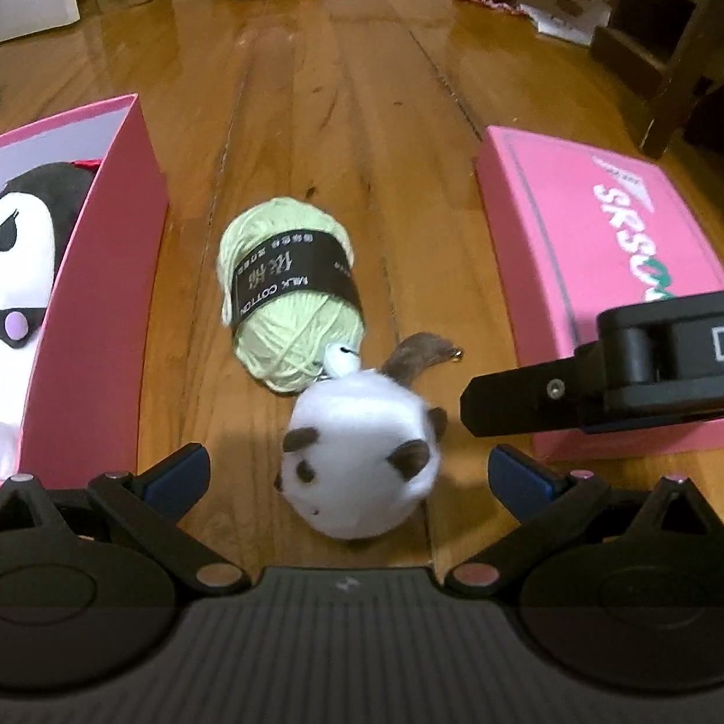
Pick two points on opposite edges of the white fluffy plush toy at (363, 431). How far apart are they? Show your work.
Actual size ≈ 6.5 cm
Endpoints: (290, 418), (439, 446)
Size in pixels = √((439 - 290)² + (446 - 418)²) = 152 px
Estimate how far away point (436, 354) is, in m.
0.278
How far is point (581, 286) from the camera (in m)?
0.250
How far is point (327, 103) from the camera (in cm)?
46.3
